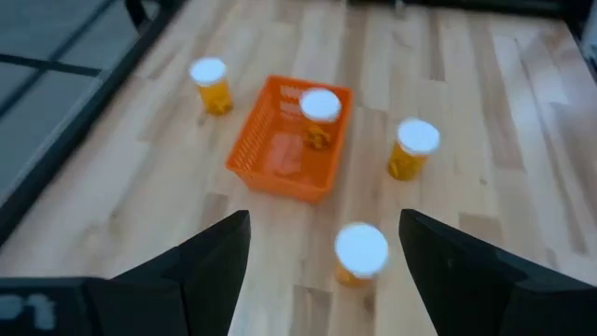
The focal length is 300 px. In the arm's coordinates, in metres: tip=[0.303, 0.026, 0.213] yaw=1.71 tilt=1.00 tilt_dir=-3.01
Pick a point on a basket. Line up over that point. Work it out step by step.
Basket: pixel (249, 156)
Spot straight below the gripper: (308, 332)
Error right in the image ≈ -0.069 m
Error up in the image ≈ 0.182 m
Image right, in the arm's axes = (cos(yaw), sin(yaw)) = (cos(1.71), sin(1.71)) = (-0.139, 0.990)
Image up, in the arm's axes = (-sin(yaw), cos(yaw)) = (-0.990, -0.139)
Move = error right × image right + error up × image up = -0.069 × (-0.139, 0.990) + 0.182 × (-0.990, -0.139) = (-0.171, -0.094) m
Target = tip + move = (0.303, 0.026) + (-0.171, -0.094) = (0.132, -0.068) m
Length of the move = √((-0.171)² + (-0.094)²) = 0.195 m
Lined up before moving (within 0.02 m)? 0.195 ≥ 0.02, so no
